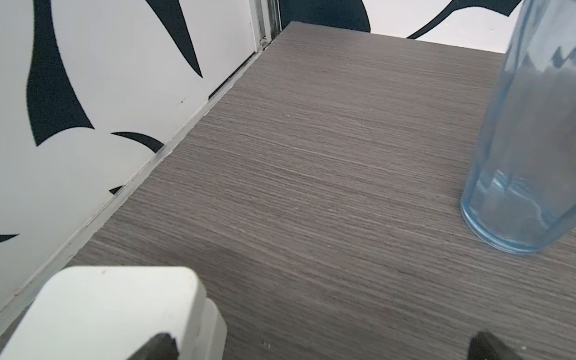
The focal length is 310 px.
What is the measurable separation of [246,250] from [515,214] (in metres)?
0.16

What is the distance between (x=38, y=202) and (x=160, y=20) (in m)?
0.19

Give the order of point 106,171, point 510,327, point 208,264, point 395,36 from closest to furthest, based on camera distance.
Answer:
point 510,327 < point 208,264 < point 106,171 < point 395,36

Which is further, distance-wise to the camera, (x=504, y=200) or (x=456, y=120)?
(x=456, y=120)

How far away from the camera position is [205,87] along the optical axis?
40.6 cm

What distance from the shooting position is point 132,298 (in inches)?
5.26

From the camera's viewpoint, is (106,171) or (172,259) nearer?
(172,259)

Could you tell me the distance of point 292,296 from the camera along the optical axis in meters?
0.18

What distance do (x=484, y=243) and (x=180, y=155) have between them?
240 mm

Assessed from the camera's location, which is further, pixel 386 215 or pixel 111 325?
pixel 386 215

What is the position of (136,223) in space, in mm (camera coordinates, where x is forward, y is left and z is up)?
(229, 105, -29)

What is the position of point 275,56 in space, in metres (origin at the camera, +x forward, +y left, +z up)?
(0.367, 0.013, 0.138)

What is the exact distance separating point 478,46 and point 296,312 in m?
0.39

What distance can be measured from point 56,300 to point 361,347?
140 mm

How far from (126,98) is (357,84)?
229 mm

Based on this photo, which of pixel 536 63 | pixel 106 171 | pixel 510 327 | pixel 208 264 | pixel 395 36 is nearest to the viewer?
pixel 536 63

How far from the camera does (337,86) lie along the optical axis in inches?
12.51

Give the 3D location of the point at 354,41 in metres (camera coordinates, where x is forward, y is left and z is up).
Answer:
(0.377, -0.086, 0.163)

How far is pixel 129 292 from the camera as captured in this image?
135 mm

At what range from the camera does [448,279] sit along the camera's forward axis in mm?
176

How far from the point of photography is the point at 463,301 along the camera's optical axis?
167mm

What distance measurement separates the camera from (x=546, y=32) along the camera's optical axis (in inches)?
4.22

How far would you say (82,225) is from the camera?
11.86 inches
